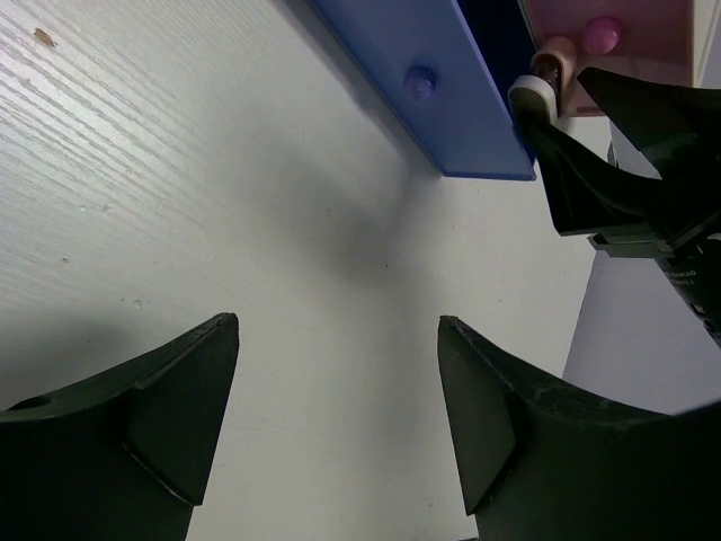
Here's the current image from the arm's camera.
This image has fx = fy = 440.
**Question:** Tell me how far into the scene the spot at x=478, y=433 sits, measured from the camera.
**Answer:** 0.100 metres

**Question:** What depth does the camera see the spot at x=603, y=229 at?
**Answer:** 0.244 metres

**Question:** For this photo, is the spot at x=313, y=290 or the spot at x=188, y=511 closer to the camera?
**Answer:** the spot at x=188, y=511

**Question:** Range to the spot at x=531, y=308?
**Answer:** 0.592 metres

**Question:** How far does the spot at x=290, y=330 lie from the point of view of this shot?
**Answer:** 0.268 metres

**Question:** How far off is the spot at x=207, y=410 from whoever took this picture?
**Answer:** 0.121 metres

